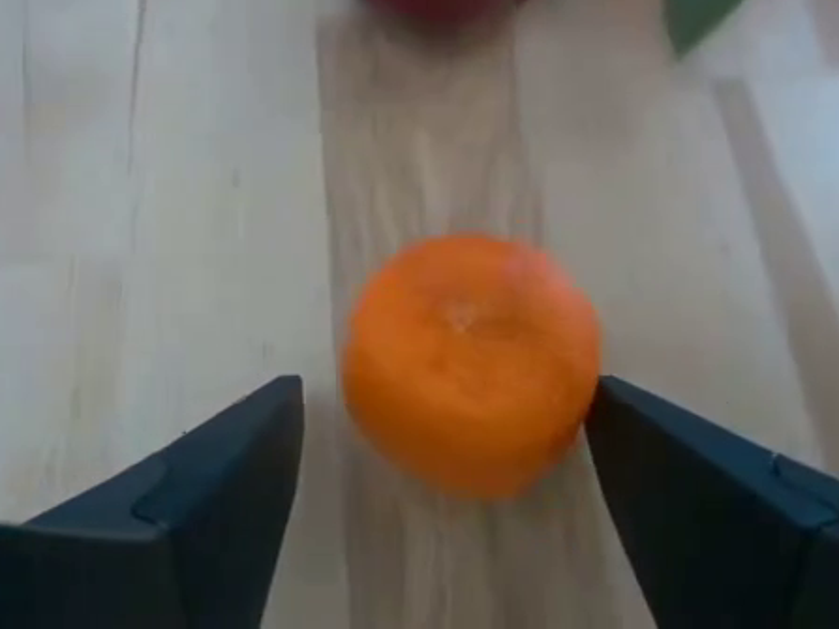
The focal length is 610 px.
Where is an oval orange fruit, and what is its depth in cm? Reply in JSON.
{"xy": [473, 340], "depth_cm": 9.9}
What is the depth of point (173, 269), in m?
0.134
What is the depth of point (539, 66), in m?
0.152
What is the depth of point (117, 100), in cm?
14.9
